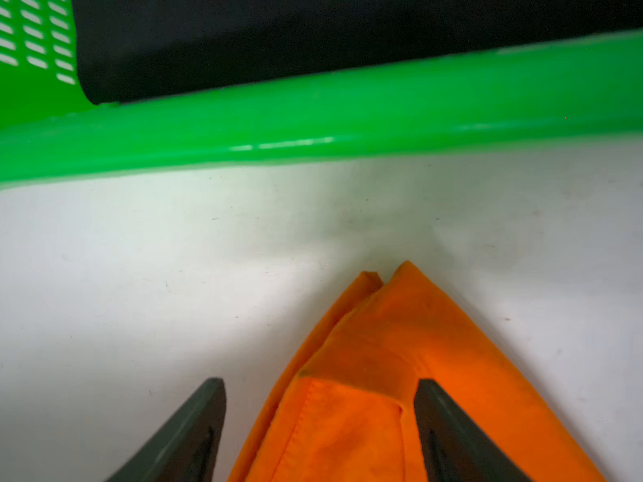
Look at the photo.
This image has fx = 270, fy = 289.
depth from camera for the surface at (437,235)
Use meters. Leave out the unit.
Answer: 0.142
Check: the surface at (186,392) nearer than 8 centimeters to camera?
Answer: No.
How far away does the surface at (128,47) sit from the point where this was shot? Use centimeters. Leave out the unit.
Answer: 15.1
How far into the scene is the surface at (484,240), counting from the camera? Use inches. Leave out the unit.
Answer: 5.4
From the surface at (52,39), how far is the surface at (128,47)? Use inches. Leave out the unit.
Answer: 1.6
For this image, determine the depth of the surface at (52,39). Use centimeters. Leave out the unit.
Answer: 14.5
